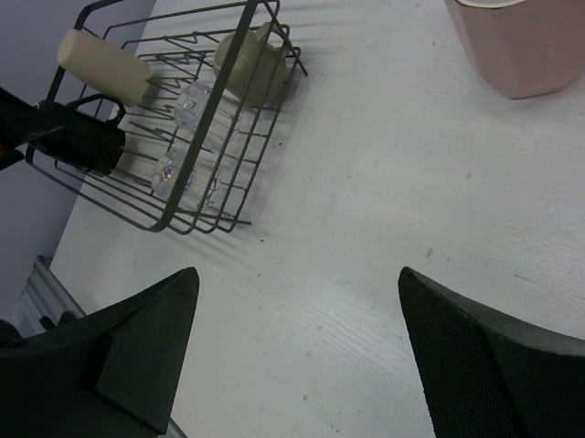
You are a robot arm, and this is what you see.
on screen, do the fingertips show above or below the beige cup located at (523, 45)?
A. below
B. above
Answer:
A. below
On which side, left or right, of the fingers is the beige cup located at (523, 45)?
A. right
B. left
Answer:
A. right
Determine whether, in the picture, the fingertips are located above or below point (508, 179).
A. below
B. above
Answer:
A. below
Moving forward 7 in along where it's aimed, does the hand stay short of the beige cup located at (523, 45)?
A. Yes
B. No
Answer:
B. No
